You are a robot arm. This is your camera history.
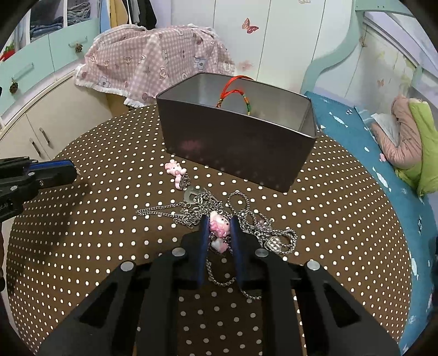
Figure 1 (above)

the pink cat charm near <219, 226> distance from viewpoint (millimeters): 123
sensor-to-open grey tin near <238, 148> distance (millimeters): 141
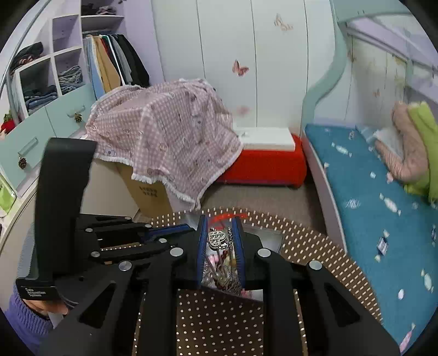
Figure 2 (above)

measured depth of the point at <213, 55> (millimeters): 1015
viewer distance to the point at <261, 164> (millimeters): 1158
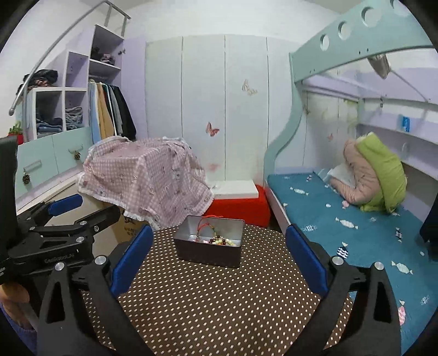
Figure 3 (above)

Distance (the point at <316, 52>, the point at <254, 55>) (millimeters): 623
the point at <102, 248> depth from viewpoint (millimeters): 924
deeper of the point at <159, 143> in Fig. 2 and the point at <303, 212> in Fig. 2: point at <303, 212> in Fig. 2
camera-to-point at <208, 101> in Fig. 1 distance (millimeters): 217
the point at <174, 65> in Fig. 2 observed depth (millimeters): 1099
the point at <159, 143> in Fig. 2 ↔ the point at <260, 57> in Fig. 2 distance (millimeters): 954
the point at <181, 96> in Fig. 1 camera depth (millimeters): 173
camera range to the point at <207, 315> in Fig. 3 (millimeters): 219
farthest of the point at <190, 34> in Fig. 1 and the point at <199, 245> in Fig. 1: point at <190, 34> in Fig. 1
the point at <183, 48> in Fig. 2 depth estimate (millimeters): 997
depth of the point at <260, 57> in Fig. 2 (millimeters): 970
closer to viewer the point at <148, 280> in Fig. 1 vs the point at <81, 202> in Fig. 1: point at <148, 280> in Fig. 1
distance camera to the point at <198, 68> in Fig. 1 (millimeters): 841
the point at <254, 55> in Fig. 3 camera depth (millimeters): 1217
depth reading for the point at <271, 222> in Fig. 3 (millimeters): 1560
